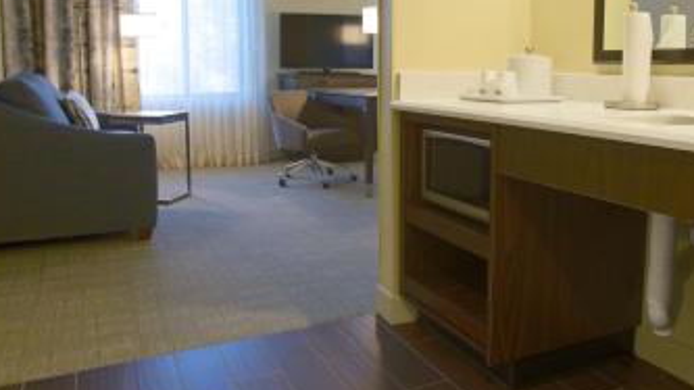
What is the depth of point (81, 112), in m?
3.877
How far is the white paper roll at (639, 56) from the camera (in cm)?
187.7
